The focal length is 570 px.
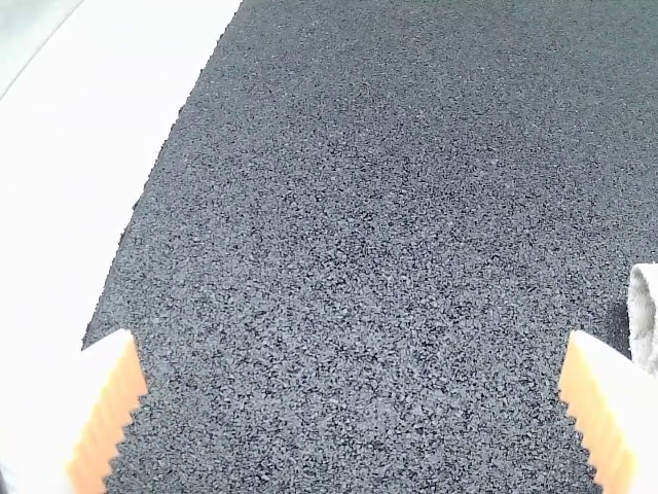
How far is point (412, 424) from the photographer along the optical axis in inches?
7.86

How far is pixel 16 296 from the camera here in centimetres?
24.5

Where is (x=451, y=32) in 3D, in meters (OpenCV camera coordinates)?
(0.063, -0.151, 0.351)

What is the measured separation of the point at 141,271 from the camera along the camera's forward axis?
0.797 feet

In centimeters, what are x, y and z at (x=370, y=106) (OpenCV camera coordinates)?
(0.7, -8.3, 30.4)

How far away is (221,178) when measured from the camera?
0.274m

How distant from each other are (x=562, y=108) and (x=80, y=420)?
0.985ft

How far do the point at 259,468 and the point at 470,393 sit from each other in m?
0.083

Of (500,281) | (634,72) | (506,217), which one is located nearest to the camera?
(500,281)

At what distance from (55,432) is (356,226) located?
18.8 cm

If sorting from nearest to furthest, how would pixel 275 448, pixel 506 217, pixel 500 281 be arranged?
1. pixel 275 448
2. pixel 500 281
3. pixel 506 217

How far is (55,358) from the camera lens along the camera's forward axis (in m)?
0.221

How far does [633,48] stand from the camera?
0.350 m

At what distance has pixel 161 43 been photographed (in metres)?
0.369

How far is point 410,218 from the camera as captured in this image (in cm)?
25.5

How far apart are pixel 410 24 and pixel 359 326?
232mm

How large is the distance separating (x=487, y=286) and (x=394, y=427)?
0.073m

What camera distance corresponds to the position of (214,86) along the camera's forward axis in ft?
1.054

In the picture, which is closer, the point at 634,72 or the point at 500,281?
the point at 500,281

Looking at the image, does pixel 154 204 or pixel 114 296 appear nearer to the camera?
pixel 114 296

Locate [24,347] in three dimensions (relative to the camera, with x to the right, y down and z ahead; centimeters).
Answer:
(-16.2, 4.4, 22.6)

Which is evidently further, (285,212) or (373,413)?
(285,212)

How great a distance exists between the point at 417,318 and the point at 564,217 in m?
0.091
